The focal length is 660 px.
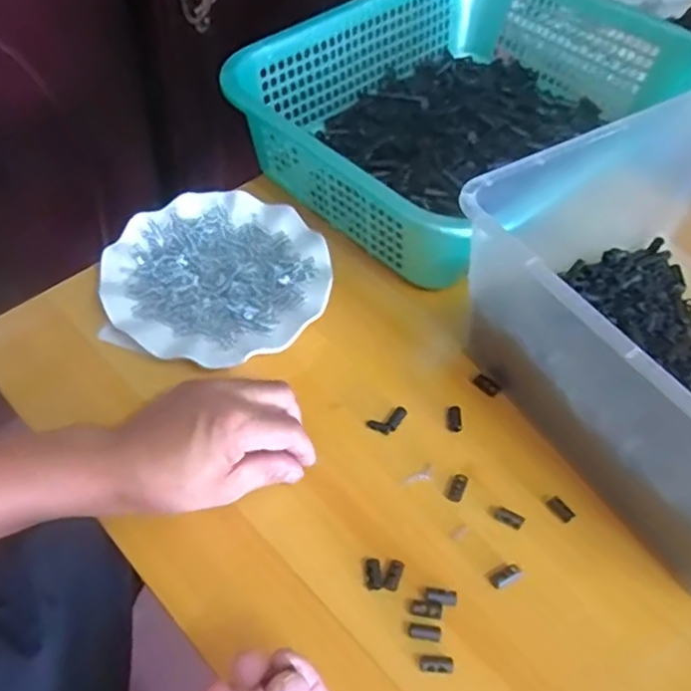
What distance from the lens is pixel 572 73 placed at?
2.465 ft

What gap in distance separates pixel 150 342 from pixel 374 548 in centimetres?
22.5

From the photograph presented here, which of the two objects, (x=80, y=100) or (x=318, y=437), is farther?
(x=80, y=100)

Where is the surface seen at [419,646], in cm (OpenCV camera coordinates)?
(4.3, 17.8, 39.0)

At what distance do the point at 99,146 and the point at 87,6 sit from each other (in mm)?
165

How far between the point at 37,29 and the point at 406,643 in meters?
0.675

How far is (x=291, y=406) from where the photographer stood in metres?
0.435

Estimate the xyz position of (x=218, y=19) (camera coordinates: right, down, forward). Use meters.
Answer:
(-0.149, -0.377, 0.777)

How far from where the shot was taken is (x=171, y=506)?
1.278 feet

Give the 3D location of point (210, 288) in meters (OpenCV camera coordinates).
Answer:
(-0.111, -0.047, 0.539)

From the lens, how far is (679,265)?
604 millimetres

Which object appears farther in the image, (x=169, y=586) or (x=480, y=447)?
(x=480, y=447)

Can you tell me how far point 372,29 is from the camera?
692mm

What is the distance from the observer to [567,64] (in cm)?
75.4

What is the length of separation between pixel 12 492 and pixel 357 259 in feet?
1.115

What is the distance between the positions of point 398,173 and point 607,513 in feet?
1.113

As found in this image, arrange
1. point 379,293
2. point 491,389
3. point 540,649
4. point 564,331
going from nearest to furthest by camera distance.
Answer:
1. point 540,649
2. point 564,331
3. point 491,389
4. point 379,293

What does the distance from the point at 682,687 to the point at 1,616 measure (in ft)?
1.418

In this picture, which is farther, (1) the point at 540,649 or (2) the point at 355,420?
(2) the point at 355,420

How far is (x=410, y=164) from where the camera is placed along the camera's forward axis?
0.630 m

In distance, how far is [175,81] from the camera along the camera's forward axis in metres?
0.797

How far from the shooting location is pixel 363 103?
0.716 meters

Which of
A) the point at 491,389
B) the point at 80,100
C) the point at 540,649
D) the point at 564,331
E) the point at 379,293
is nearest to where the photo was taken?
the point at 540,649
